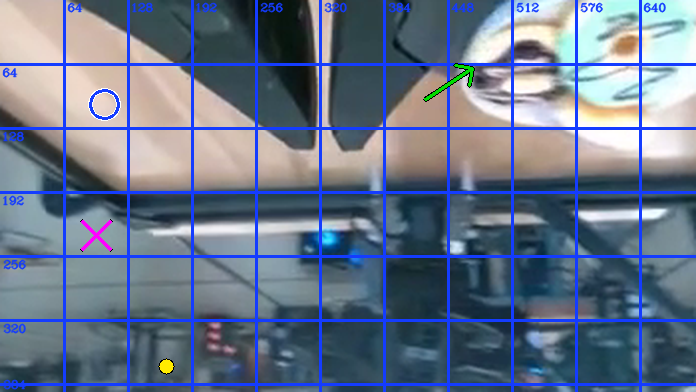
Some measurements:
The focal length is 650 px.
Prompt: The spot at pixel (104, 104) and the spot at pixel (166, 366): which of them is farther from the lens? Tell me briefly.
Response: I'd go with the spot at pixel (166, 366).

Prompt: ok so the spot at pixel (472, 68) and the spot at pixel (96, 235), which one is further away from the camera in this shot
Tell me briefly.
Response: I think the spot at pixel (96, 235).

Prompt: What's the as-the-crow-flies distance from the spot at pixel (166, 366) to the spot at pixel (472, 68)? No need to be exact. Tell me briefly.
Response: Around 489 centimeters.

